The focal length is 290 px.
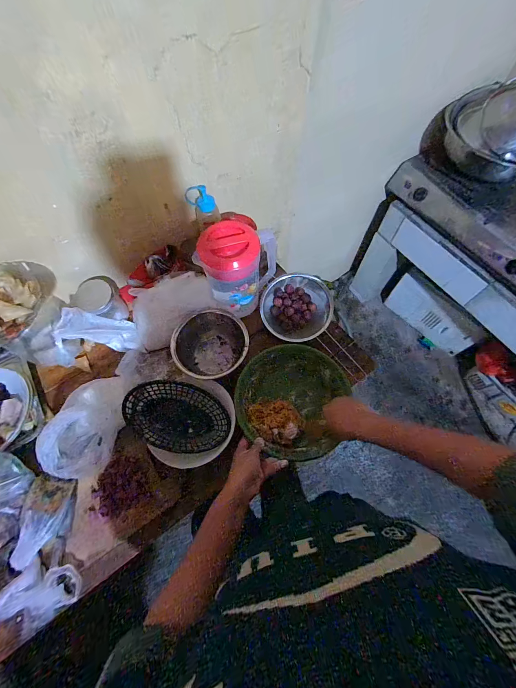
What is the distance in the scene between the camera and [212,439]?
0.600 m

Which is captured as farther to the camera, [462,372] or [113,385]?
[462,372]

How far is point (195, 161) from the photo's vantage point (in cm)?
66.2

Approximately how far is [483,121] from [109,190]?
3.946ft

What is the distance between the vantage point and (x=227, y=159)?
0.708 m

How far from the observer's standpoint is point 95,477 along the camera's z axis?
0.601m

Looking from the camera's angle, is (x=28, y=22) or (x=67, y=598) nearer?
(x=28, y=22)

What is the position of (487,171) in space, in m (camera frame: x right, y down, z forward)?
(0.771, -0.581, 0.961)

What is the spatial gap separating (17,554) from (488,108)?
173.2 cm

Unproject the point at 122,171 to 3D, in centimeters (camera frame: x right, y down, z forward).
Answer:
(-28.4, -35.9, 59.6)

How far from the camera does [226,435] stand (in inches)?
23.60

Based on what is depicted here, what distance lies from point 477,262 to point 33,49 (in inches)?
51.58

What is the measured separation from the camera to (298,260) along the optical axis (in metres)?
1.755

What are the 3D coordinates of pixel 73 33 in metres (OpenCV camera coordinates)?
(-0.271, -0.456, 0.419)

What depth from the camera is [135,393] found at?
0.602 m

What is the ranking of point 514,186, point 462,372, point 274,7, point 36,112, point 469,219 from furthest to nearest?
point 462,372 → point 469,219 → point 514,186 → point 274,7 → point 36,112

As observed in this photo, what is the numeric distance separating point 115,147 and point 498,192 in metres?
1.165

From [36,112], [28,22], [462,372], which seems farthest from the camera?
[462,372]

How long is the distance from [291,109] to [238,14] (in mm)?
221

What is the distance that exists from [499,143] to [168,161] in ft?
3.461

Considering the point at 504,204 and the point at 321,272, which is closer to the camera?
the point at 504,204

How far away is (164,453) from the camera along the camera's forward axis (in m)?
0.571

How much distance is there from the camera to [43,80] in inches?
17.43
